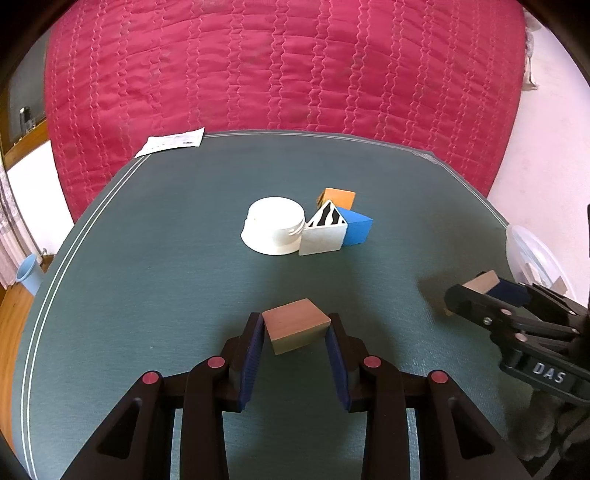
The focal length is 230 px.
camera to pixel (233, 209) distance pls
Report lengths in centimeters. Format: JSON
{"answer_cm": 23.9}
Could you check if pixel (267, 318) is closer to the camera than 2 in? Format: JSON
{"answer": false}
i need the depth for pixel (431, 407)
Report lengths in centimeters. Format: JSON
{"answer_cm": 5.2}
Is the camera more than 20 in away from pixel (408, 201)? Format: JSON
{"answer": false}
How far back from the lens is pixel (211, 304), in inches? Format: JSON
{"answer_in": 6.2}
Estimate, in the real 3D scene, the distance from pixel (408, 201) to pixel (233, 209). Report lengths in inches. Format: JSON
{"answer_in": 9.5}
